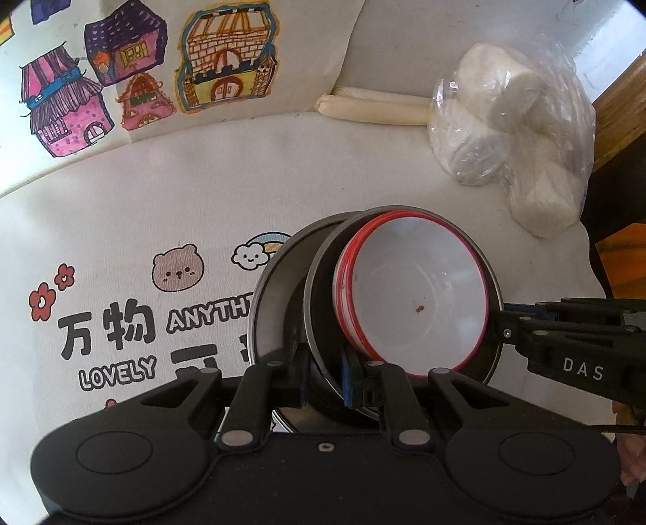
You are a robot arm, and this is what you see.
From where the camera is, is the surface at 259,108 the more distant one compared to the surface at 172,377? Reply YES or NO. -> YES
Is it the surface at 439,402 or the surface at 452,158 that's closer to the camera? -> The surface at 439,402
Estimate the camera's range to the surface at 284,166. No need to be exact. Don't use digits. -> Two hundred forty-four millimetres
I'd like to know which is nearer the camera: the surface at 184,389 or the surface at 217,150. -> The surface at 184,389
Please compute the straight-line distance between the surface at 439,402 and the surface at 217,150. No need to be exact. Don't use digits. -> Two hundred fifty millimetres
